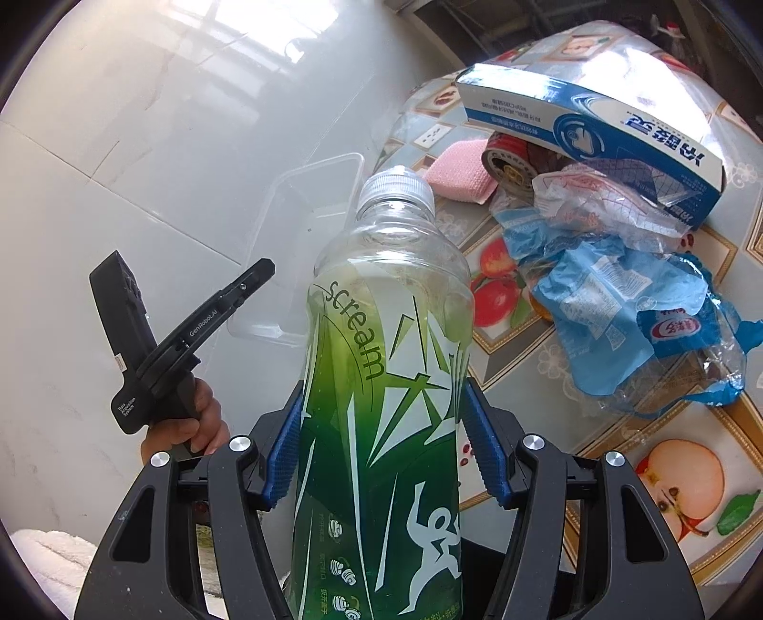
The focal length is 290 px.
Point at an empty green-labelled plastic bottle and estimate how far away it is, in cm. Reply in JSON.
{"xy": [386, 363], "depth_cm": 9.0}
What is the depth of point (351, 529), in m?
0.070
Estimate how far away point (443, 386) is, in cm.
9.3
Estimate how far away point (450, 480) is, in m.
0.081
